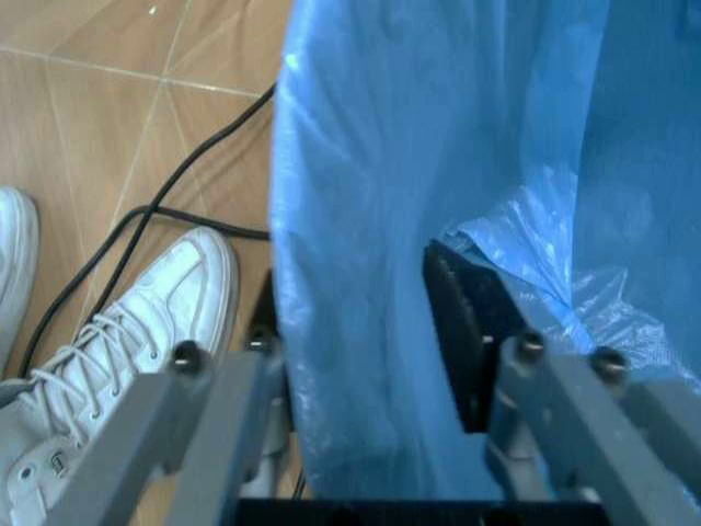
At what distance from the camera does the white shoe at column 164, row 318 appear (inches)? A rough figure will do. 12 inches
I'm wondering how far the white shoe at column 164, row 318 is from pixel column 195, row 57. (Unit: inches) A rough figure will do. 9 inches
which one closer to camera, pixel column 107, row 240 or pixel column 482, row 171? Pixel column 482, row 171
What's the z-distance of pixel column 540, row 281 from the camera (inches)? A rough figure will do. 9 inches
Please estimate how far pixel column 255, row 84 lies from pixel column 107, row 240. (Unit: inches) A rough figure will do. 8 inches
